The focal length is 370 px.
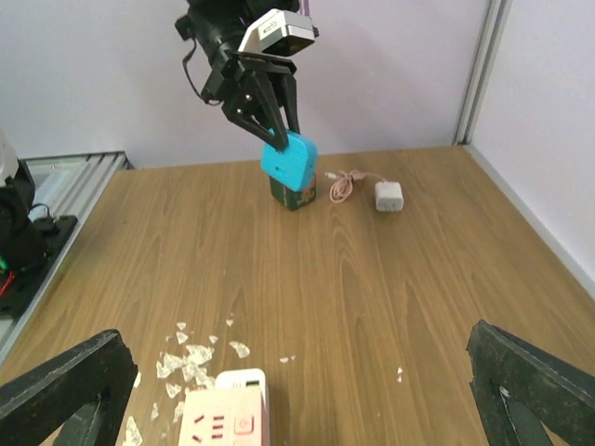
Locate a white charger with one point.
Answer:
[388, 195]

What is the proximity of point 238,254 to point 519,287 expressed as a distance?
376 millimetres

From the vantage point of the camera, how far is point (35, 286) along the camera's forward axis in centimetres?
48.6

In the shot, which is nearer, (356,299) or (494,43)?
(356,299)

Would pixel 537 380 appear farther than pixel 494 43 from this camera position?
No

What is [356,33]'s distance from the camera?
25.14 inches

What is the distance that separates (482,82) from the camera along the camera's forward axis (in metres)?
0.688

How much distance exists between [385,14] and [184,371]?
632 mm

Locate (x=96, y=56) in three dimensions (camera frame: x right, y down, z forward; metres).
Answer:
(-0.362, -0.300, 0.642)

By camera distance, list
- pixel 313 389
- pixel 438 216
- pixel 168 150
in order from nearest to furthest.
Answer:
pixel 313 389 → pixel 438 216 → pixel 168 150

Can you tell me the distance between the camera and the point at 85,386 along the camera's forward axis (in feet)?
0.246

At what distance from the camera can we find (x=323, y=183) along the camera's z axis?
65.2cm

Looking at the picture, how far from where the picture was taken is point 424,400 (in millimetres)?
359

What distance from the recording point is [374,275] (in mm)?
485

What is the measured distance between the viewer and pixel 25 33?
0.615m

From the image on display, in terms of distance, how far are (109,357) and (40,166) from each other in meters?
0.835

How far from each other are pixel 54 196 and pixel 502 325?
0.744 metres

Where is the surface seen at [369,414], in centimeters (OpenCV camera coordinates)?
(6.9, 18.6, 35.2)
